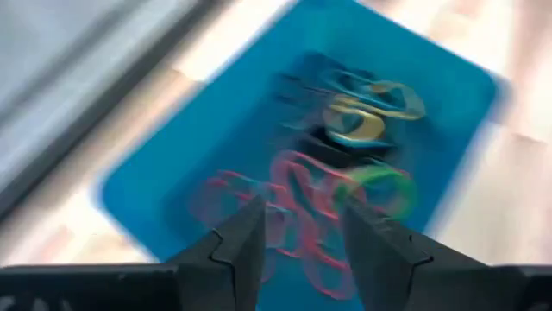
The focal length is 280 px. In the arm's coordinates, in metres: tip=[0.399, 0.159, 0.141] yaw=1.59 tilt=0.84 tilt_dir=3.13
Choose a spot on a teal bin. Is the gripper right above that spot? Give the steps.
Teal bin: at (213, 137)
Where the gripper would land: (287, 257)
Gap right in the picture ≈ -0.066 m
Gap up in the picture ≈ 0.101 m
Picture right, in the arm's axes = (cos(yaw), sin(yaw)) = (cos(1.59), sin(1.59)) = (-0.019, 1.000)
Picture up, in the arm's axes = (-sin(yaw), cos(yaw)) = (-1.000, -0.019)
Move = gap right * picture right + gap up * picture up = -0.066 * (-0.019, 1.000) + 0.101 * (-1.000, -0.019) = (-0.100, -0.068) m
Goal = tip + move = (0.399, 0.159) + (-0.100, -0.068) = (0.299, 0.091) m
Length of the move = sqrt((-0.100)^2 + (-0.068)^2) = 0.121 m
Lined up (within 0.02 m)? 0.121 >= 0.02, so no
